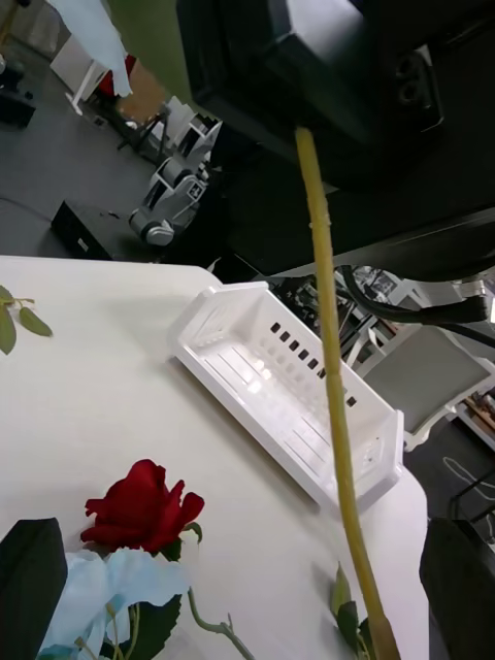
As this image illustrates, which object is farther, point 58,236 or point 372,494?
point 58,236

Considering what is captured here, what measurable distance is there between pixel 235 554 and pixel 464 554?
37.2cm

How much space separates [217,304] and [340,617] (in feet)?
1.397

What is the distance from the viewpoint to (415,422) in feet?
6.564

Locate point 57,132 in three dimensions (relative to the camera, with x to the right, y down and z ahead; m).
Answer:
(-1.680, -1.770, 3.580)

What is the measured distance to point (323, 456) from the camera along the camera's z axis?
660mm

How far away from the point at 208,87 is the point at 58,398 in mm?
403

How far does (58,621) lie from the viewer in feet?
0.663

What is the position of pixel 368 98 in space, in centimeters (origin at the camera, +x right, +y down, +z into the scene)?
(2.7, -5.0, 8.7)

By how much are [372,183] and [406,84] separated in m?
0.025

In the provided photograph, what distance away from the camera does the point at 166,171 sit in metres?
2.177

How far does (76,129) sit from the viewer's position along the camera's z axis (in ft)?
13.328

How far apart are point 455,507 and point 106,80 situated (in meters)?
6.151

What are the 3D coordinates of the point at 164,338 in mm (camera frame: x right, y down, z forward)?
(-127, 13, 636)

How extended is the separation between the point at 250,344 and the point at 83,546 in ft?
1.715

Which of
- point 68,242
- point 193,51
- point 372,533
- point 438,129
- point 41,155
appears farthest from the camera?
point 41,155

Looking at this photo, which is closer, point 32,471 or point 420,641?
point 32,471

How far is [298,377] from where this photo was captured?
78.6 centimetres

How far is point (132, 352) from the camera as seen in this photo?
0.556 m

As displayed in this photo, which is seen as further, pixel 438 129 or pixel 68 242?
pixel 68 242

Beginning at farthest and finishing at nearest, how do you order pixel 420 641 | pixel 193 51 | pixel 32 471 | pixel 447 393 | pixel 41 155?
pixel 41 155, pixel 447 393, pixel 420 641, pixel 32 471, pixel 193 51

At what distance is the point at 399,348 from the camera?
1.946 metres

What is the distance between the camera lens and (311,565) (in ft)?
1.531
